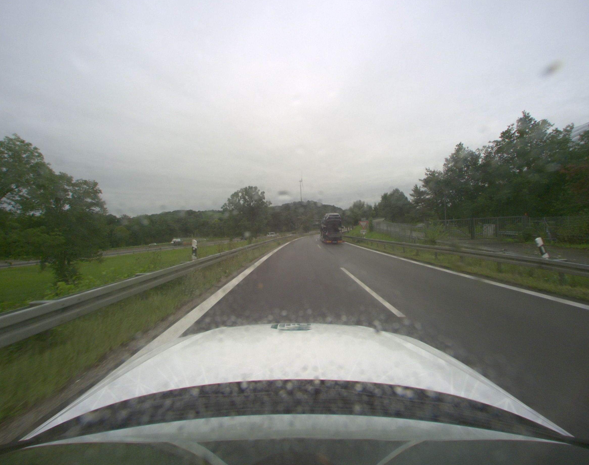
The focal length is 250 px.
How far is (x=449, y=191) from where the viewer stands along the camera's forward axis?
37.5 metres

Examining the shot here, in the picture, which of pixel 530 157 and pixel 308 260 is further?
pixel 530 157

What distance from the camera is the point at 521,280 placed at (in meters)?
7.52

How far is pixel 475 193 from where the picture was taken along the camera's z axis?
34811mm

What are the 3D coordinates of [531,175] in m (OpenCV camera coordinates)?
(26.63, -6.31, 28.48)

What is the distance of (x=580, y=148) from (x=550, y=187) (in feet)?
17.0

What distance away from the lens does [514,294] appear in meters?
6.12

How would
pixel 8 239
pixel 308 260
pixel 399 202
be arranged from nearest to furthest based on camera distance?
pixel 308 260 < pixel 8 239 < pixel 399 202

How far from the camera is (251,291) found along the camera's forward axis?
6.32m

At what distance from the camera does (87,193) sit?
27775mm

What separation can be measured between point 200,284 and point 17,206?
25774 millimetres

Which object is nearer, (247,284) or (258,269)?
(247,284)

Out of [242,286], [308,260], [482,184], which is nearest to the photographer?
[242,286]

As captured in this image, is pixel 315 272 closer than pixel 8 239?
Yes

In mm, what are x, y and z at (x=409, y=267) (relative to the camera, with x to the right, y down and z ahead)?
(4838, 1466, 10600)

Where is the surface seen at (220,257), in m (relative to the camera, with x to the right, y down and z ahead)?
(-2.86, 0.95, 9.36)

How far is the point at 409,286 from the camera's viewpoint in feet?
22.5

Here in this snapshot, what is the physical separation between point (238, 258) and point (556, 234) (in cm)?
2186

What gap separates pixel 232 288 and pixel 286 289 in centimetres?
145

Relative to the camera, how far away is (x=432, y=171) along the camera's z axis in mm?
44331

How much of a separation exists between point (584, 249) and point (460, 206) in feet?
83.4

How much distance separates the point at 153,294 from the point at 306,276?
4668 mm

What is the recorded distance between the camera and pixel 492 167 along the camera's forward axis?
33.8 metres
